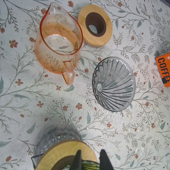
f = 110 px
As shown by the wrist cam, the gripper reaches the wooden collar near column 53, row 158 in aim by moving down.
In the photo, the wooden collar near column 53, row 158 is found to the left of the gripper.
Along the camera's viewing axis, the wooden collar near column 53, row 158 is 15.6 cm out.
